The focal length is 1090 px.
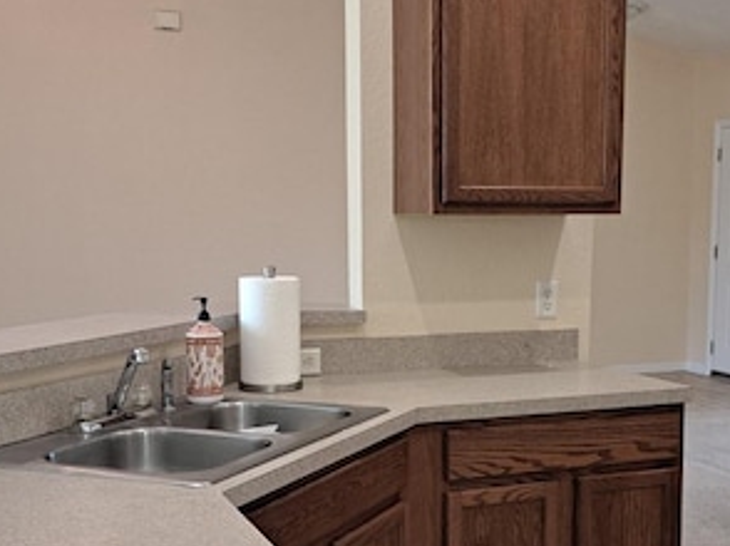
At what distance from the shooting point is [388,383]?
287cm

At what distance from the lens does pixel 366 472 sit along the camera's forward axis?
2.30 meters

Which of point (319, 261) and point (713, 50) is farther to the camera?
point (713, 50)

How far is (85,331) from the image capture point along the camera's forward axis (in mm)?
2531

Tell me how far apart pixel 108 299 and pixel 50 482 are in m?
4.22

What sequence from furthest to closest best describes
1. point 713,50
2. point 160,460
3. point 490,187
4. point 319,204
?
point 713,50
point 319,204
point 490,187
point 160,460

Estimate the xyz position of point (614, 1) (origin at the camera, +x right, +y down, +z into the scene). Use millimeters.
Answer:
(668, -724, 2916)

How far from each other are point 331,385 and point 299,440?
699 mm

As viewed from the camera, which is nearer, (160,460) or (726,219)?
(160,460)

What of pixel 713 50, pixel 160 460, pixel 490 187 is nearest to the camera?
pixel 160 460

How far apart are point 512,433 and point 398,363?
0.59 meters

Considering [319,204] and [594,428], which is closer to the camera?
[594,428]

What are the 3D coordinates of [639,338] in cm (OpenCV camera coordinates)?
(212, 51, 828)

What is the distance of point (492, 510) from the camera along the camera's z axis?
8.53 feet

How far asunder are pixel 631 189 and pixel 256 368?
5.83 m

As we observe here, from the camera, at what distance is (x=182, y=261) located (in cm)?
618

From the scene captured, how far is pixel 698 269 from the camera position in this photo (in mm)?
8315

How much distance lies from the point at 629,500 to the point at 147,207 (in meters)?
3.94

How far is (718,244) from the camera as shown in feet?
26.5

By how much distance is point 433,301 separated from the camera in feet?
10.3

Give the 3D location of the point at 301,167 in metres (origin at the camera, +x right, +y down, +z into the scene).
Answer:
(-0.36, -0.61, 6.46)

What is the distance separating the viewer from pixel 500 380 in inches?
112

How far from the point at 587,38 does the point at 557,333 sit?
0.87 meters
